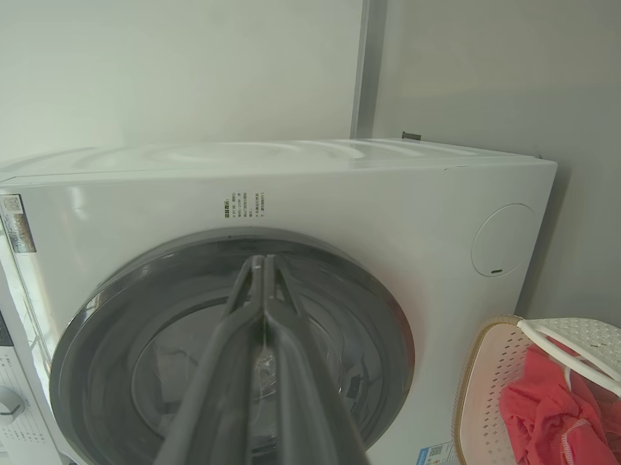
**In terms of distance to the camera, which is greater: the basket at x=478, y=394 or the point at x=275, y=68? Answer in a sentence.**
Of the basket at x=478, y=394 and the point at x=275, y=68, the more distant from the viewpoint is the point at x=275, y=68.

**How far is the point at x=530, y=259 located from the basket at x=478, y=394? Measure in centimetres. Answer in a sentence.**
The vector from the point at x=530, y=259 to the basket at x=478, y=394 has a length of 23.0 centimetres.

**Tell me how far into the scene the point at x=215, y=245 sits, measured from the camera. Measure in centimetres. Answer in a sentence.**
From the lens, the point at x=215, y=245 is about 35.5 centimetres away.

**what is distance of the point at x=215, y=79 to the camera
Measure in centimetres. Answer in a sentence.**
From where the picture was taken, the point at x=215, y=79 is about 87.2 centimetres away.

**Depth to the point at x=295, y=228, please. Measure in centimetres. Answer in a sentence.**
The point at x=295, y=228 lies at roughly 40.1 centimetres from the camera.

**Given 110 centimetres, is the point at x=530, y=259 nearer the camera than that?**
Yes

